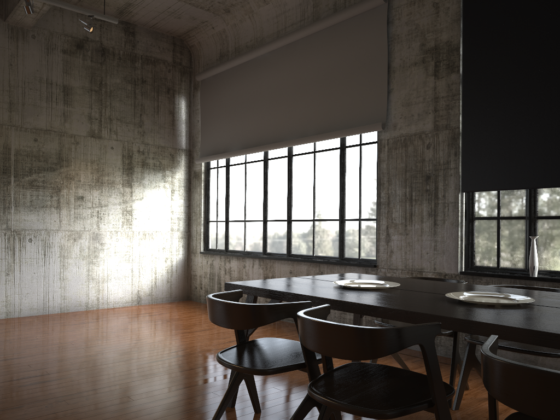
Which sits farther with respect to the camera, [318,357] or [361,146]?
[361,146]

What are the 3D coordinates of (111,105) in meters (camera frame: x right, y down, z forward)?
(-3.04, -2.18, 8.77)

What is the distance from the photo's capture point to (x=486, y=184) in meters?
5.27

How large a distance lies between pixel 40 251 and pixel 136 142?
2.59 meters

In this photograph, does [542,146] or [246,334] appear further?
[542,146]

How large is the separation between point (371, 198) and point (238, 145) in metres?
3.02

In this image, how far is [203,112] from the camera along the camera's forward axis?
948 cm

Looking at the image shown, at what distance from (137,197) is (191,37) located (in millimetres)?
3345

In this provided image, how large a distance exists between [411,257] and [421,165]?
3.69ft

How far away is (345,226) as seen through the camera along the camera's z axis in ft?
22.6

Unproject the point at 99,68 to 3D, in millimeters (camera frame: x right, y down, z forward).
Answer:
(-3212, -2791, 8615)

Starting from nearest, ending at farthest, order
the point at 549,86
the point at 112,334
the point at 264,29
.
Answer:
the point at 549,86 → the point at 112,334 → the point at 264,29

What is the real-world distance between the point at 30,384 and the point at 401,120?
4.99 metres

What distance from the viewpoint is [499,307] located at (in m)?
2.86

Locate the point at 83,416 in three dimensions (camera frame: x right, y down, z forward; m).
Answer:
(-1.50, 1.46, 3.70)

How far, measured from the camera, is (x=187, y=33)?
9.48m

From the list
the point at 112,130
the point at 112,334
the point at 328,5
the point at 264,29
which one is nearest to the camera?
the point at 112,334

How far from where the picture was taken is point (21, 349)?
5.70 metres

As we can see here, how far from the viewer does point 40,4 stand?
6.99 metres

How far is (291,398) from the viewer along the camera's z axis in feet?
13.6

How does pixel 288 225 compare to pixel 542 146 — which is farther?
pixel 288 225

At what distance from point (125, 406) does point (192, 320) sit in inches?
146

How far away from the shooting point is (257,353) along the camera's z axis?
11.0 feet
